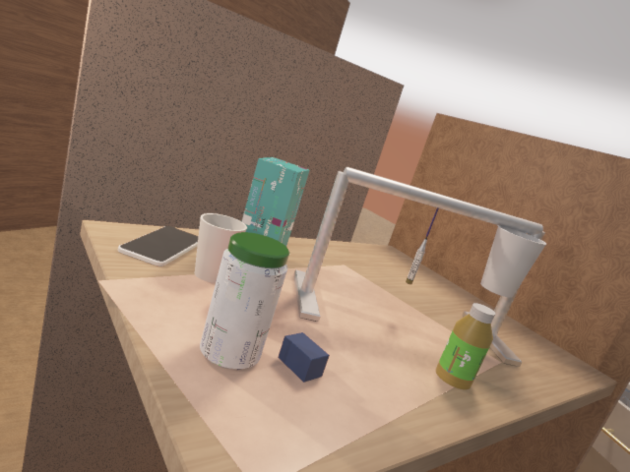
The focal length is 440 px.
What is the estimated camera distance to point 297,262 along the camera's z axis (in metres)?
0.861

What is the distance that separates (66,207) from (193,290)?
439 mm

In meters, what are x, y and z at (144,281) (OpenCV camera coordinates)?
(-0.235, 0.063, 0.601)

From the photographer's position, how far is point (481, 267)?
0.991m

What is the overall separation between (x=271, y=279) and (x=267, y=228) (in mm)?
305

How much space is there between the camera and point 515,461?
0.902 metres

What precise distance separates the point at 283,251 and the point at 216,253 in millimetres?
211

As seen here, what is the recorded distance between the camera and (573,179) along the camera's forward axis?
0.852 m

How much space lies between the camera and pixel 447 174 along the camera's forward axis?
1082 millimetres

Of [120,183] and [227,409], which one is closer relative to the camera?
[227,409]

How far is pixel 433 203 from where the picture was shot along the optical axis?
676 millimetres

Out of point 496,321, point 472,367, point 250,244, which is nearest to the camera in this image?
point 250,244

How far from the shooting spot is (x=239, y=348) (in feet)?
1.512

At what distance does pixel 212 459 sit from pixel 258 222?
1.442 ft

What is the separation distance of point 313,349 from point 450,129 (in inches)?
30.74

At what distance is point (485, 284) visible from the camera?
2.316 feet

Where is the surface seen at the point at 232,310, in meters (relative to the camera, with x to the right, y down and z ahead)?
(-0.084, 0.076, 0.448)

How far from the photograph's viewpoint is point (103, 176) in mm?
894

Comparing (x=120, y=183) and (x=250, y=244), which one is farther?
(x=120, y=183)

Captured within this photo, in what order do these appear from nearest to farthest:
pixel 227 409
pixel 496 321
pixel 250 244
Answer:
1. pixel 227 409
2. pixel 250 244
3. pixel 496 321

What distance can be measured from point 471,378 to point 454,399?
0.044 meters

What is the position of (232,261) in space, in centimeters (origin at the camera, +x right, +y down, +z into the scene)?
(-8.3, 2.5, 44.2)
